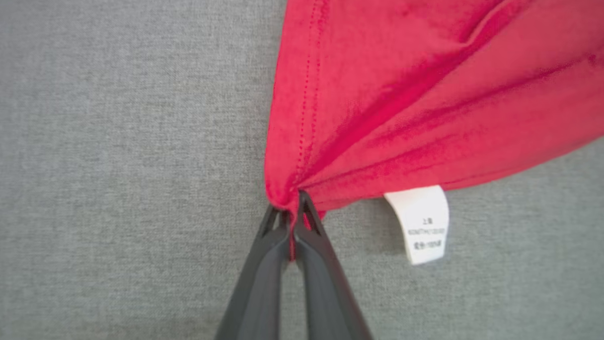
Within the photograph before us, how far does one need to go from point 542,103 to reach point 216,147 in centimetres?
15.8

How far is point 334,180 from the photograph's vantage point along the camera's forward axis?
0.10m

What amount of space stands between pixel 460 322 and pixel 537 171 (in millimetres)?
84

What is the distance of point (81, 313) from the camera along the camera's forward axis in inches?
3.87

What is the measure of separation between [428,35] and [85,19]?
0.597ft

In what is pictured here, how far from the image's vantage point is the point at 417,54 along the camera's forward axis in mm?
118

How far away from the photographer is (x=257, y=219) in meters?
0.11

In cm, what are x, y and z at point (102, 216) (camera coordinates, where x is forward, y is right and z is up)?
(10.3, -8.6, -2.0)

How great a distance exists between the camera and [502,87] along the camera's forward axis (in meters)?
0.12

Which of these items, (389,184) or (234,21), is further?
(234,21)

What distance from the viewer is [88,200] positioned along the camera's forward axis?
0.10 m

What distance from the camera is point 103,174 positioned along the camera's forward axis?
10.6cm

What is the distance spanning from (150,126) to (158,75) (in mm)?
27

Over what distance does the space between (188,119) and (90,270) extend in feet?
0.25

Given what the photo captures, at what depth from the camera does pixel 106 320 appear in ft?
0.33

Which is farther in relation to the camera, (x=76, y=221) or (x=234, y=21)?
(x=234, y=21)

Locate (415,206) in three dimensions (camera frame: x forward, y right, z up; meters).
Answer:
(0.099, 0.045, -0.014)

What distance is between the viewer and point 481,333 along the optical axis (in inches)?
4.45

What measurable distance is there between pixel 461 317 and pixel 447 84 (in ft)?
0.35

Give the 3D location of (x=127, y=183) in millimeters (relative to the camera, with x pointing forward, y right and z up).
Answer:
(106, -77, -6)
